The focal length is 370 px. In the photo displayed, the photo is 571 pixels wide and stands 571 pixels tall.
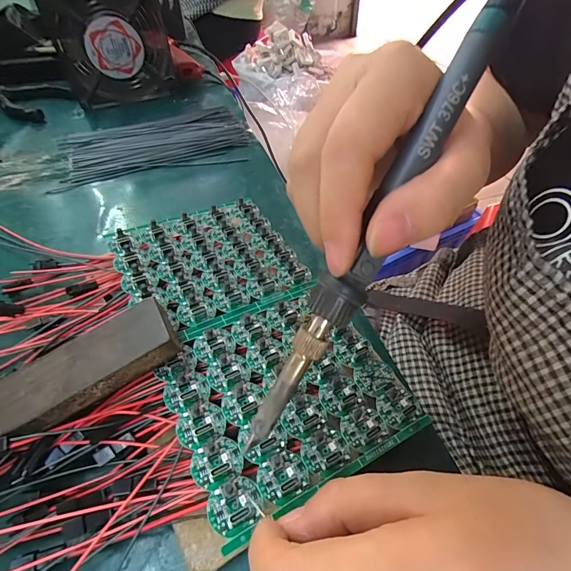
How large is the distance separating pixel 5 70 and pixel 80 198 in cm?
30.5

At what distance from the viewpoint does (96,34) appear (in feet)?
1.287

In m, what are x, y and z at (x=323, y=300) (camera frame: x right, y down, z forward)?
(0.014, 0.006, 0.134)

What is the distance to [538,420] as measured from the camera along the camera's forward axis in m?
0.179

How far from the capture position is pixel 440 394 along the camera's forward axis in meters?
0.289

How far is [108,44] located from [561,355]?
49.0cm

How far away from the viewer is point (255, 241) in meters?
0.255

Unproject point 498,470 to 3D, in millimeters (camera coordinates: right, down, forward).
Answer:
(150, 130, 257)

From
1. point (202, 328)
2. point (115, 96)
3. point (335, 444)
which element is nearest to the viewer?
point (335, 444)

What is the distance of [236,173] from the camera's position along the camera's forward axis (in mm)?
354

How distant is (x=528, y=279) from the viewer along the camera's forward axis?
16.6 cm

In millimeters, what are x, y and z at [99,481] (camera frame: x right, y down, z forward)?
(-87, 92, 172)

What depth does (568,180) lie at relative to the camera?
0.566 feet

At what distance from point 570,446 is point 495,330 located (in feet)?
0.203

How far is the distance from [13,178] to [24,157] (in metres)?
0.041

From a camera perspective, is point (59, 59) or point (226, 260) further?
point (59, 59)

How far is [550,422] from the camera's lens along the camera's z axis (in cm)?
17.2

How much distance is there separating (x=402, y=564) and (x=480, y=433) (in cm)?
22.0

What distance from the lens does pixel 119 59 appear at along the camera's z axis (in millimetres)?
414

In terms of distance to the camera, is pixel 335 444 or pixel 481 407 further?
pixel 481 407

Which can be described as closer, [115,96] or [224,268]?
[224,268]

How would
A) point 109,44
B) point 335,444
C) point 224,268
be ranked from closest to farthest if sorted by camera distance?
1. point 335,444
2. point 224,268
3. point 109,44

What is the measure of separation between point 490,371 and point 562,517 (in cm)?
18.6
